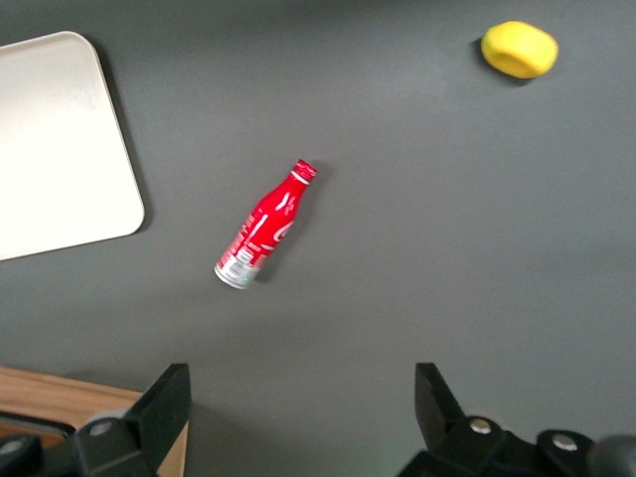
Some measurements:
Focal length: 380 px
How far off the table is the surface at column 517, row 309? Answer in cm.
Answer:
0.0
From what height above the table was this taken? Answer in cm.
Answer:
50.8
